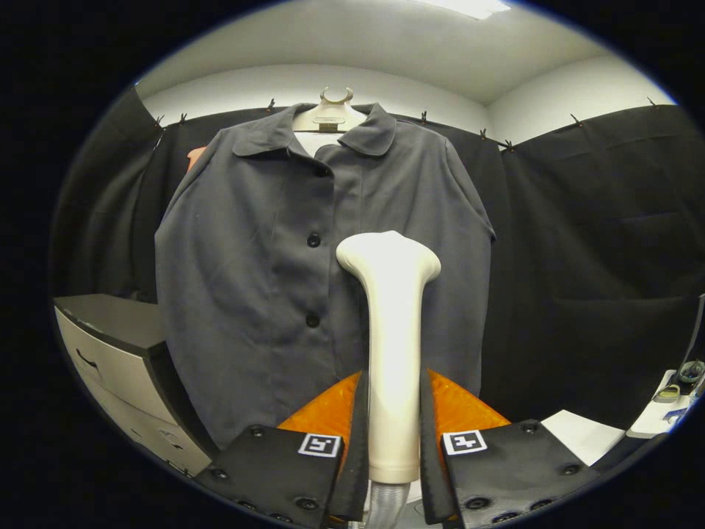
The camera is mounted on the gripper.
Input: What's the depth to the surface at 429,225?
Output: 0.290 meters
Input: Where along the depth axis is the garment steamer at pixel 392,345, counting from the camera?
Output: 0.133 meters
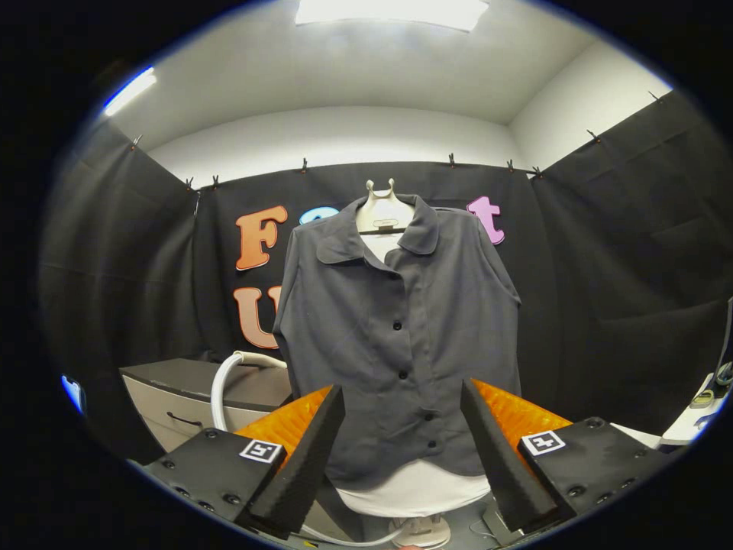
Input: What's the depth to the white mannequin torso at pixel 384,215?
Output: 0.516 meters
Input: Where along the depth axis is the white hose at pixel 218,393, counting from the camera?
Output: 0.376 meters
